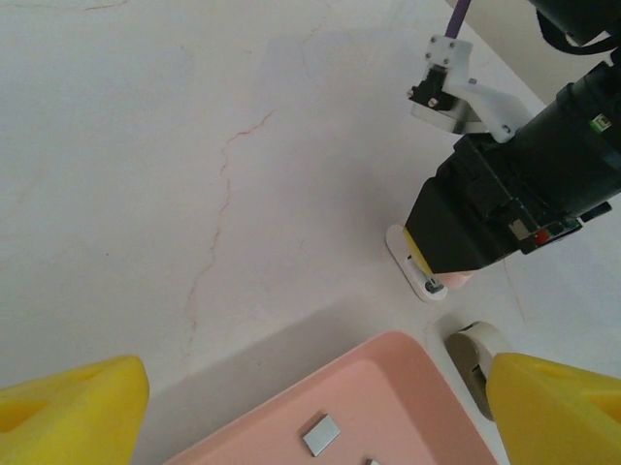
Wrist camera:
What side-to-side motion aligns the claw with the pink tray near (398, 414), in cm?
Probably 5.3 centimetres to the right.
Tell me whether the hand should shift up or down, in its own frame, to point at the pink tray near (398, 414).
Move the gripper down.
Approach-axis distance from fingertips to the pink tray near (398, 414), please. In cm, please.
About 9.7 centimetres.
